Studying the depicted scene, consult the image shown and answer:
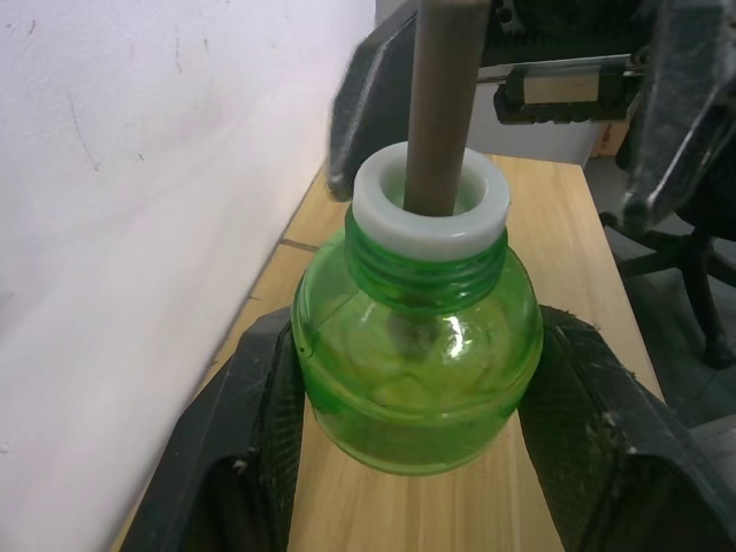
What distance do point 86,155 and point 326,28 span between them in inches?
13.99

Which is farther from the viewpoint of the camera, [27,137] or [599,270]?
[599,270]

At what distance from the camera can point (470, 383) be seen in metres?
0.07

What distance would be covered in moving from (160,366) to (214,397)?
0.23 meters

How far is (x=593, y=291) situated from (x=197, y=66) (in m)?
0.32

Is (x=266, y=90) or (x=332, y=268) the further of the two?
(x=266, y=90)

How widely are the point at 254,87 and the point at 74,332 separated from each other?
220 mm

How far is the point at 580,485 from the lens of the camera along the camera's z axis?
0.213ft

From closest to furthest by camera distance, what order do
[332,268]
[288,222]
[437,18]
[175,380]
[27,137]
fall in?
[437,18]
[332,268]
[27,137]
[175,380]
[288,222]

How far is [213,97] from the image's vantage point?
0.29 metres

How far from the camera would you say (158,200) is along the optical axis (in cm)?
24.6

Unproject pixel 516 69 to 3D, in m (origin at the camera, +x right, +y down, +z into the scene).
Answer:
(0.039, -0.052, 0.118)

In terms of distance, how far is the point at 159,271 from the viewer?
0.25m

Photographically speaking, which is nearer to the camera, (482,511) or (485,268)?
(485,268)

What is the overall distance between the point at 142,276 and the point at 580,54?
22.1 centimetres

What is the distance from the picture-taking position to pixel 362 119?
77 mm

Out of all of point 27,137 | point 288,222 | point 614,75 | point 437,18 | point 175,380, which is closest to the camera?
point 437,18

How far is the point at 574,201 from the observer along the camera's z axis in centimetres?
45.6

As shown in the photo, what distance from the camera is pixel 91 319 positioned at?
209 millimetres

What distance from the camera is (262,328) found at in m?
0.08

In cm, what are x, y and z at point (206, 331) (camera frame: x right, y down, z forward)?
(-10.9, 4.3, 31.1)

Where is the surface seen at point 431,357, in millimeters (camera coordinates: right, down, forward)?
(10, 13, 66)

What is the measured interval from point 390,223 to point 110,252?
0.20 m
